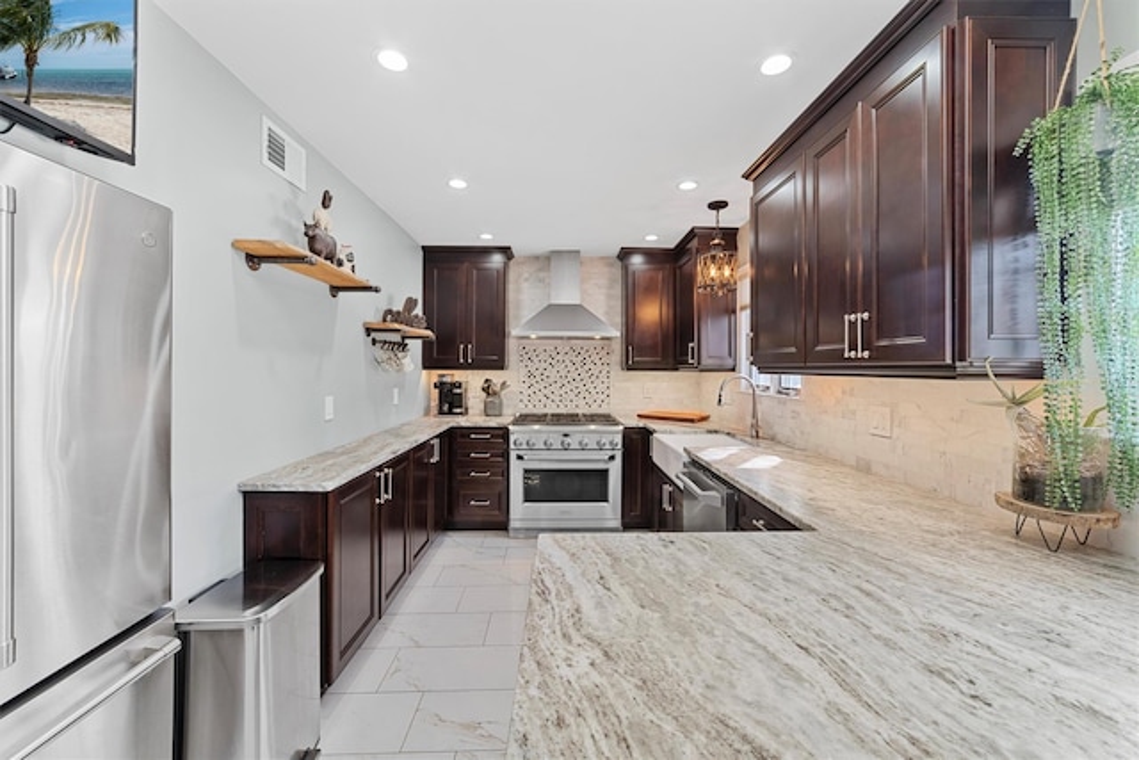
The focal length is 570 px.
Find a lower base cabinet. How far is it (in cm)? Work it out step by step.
Pixel: (353, 541)
Endpoints: (321, 689), (440, 440)
Size in the image = sqrt((440 - 321)^2 + (689 - 440)^2) = 276 px
Actual size: about 104.6 cm
Depth = focal length * actual size / size in the image = 570 * 104.6 / 276 = 216.0 cm
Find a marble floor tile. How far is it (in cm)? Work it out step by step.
Pixel: (452, 668)
Endpoints: (387, 675), (516, 664)
Size in the image = sqrt((516 - 387)^2 + (675 - 664)^2) = 129 px
Actual size: about 49.7 cm
Depth = focal length * actual size / size in the image = 570 * 49.7 / 129 = 219.6 cm
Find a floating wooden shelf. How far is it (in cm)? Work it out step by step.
Pixel: (301, 264)
Endpoints: (234, 241), (378, 291)
Size in the image = sqrt((378 - 234)^2 + (291 - 241)^2) = 152 px
Actual size: about 52.4 cm
Depth = focal length * actual size / size in the image = 570 * 52.4 / 152 = 196.5 cm
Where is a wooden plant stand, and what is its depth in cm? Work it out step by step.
Pixel: (1058, 518)
Endpoints: (997, 504), (1116, 527)
Size in the image = sqrt((1116 - 997)^2 + (527 - 504)^2) = 121 px
Actual size: about 27.1 cm
Depth = focal length * actual size / size in the image = 570 * 27.1 / 121 = 127.7 cm
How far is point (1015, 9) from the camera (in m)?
1.36
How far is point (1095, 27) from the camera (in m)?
1.35
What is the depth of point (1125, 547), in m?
1.31
